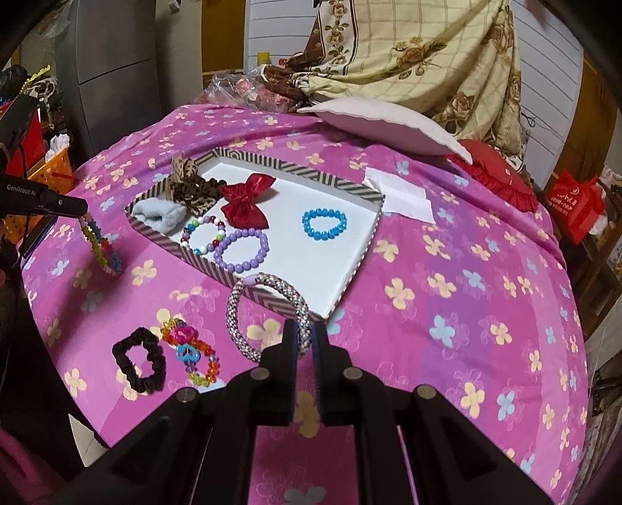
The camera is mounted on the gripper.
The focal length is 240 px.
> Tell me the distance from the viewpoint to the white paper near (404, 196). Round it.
That's 38cm.
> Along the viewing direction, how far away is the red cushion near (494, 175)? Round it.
I'd estimate 47cm.
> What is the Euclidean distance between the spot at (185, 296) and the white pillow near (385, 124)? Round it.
Straight line: 52cm.
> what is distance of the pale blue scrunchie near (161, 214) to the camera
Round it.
Maybe 27cm.
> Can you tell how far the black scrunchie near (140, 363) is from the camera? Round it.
19cm, roughly.
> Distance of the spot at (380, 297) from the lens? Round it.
I'd estimate 26cm.
